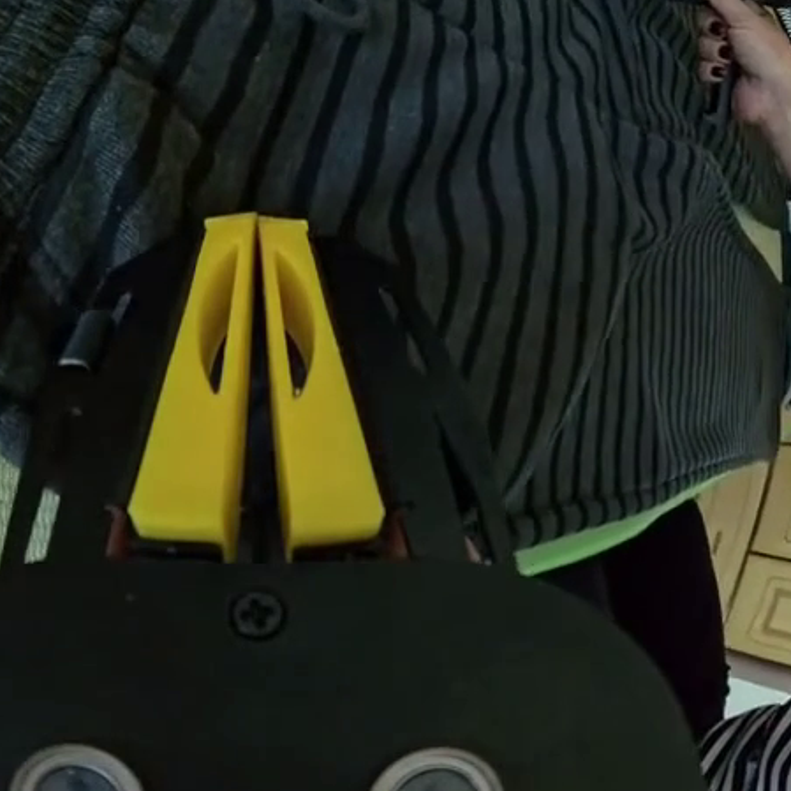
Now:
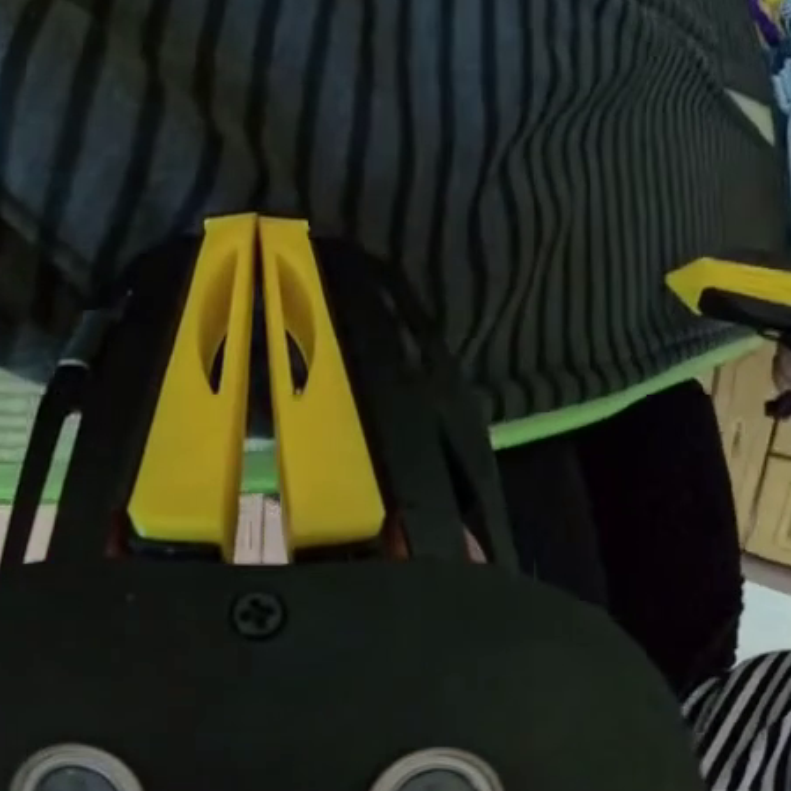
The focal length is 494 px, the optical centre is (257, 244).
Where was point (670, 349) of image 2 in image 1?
[682, 477]
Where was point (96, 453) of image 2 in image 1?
on the gripper
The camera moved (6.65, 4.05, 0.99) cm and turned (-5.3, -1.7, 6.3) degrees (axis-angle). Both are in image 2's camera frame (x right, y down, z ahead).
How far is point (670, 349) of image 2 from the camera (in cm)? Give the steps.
In image 1: (682, 477)
Lens distortion: too large to triangulate
Depth by eye ≈ 30.1 cm
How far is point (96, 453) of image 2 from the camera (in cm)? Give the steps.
In image 1: it moves with the camera, so can't triangulate
Depth by eye ≈ 7.0 cm
